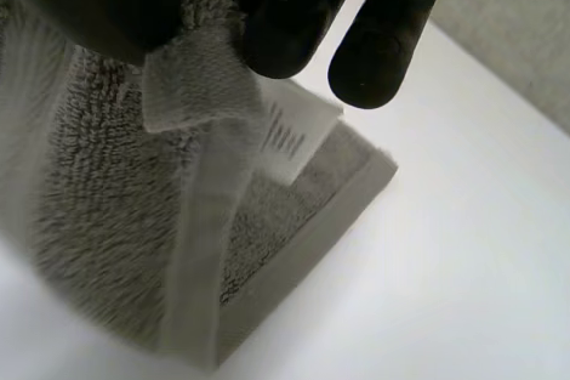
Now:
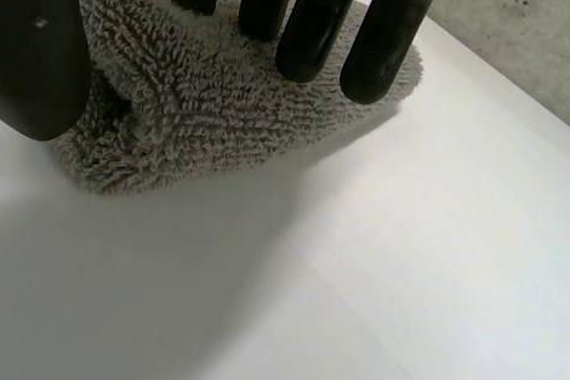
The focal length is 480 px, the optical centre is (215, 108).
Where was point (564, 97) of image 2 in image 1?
[479, 39]
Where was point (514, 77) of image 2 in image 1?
[439, 22]
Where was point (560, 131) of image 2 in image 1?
[467, 69]
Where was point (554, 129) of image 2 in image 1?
[461, 67]
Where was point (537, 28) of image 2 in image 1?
out of view
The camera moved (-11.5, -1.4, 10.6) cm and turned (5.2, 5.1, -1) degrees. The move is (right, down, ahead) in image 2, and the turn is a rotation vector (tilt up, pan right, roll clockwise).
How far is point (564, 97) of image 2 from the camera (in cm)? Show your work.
Match in image 1: (479, 39)
Lens distortion: small
Corrected for the turn = (479, 39) rotated by (-5.2, -5.1, 1) degrees = (425, 89)
Parallax in x = 425 - 564 = -139 px
Pixels from centre = 425 - 215 = 210 px
Depth = (focal length · move right - pixels from centre · move ahead) / parallax = (480 · (-11.5) - 210 · 10.6) / (-139) = (-5520 - 2226) / (-139) = -7746 / (-139) = 55.7 cm
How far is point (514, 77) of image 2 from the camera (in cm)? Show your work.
Match in image 1: (439, 22)
Lens distortion: small
Corrected for the turn = (439, 22) rotated by (-5.2, -5.1, 1) degrees = (388, 72)
Parallax in x = 388 - 514 = -126 px
Pixels from centre = 388 - 215 = 173 px
Depth = (focal length · move right - pixels from centre · move ahead) / parallax = (480 · (-11.5) - 173 · 10.6) / (-126) = (-5520 - 1833.8) / (-126) = -7353.8 / (-126) = 58.4 cm
